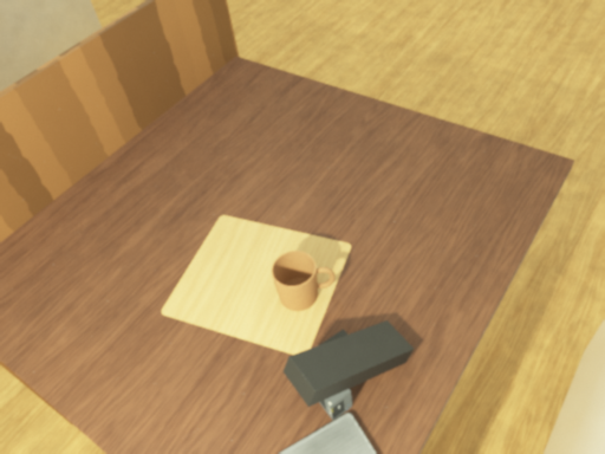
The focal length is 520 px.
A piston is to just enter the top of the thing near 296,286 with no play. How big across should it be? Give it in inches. 3
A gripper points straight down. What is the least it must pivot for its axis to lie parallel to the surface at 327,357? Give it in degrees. 63
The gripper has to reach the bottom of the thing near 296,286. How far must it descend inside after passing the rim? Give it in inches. 3
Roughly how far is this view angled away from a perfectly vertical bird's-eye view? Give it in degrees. 41
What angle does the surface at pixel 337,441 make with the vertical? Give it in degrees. 90
